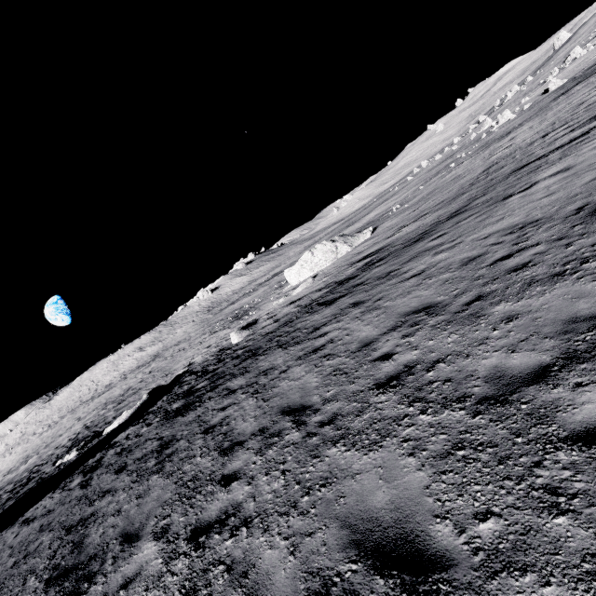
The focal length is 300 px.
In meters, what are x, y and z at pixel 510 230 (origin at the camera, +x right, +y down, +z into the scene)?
(6.40, -2.03, 8.96)

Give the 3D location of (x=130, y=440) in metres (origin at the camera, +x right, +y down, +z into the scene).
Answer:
(-7.28, 6.22, 12.98)

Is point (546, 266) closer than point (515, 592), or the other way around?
point (515, 592)

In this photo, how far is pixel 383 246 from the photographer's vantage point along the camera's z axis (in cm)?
1998

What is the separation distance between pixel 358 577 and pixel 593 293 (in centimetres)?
510

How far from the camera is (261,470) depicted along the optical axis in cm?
553

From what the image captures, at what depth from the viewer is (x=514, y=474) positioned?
9.86 ft

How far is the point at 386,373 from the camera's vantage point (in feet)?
20.0

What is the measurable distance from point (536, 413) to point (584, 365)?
897 mm

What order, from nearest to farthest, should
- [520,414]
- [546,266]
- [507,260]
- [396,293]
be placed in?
[520,414], [546,266], [507,260], [396,293]

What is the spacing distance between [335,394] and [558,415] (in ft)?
12.9

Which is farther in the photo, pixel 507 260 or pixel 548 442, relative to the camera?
pixel 507 260

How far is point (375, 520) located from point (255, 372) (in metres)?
8.44

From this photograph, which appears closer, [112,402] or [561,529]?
[561,529]

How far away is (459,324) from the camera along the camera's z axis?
20.0 feet

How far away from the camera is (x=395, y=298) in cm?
971

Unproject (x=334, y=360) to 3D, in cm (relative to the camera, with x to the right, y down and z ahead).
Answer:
(101, 172, 817)

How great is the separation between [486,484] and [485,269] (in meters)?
6.07

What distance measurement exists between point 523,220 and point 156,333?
8321 centimetres

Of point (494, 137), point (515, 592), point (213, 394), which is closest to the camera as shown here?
point (515, 592)

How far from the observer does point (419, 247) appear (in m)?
13.8

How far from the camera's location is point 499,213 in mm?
10992

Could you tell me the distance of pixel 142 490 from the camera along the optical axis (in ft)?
25.2
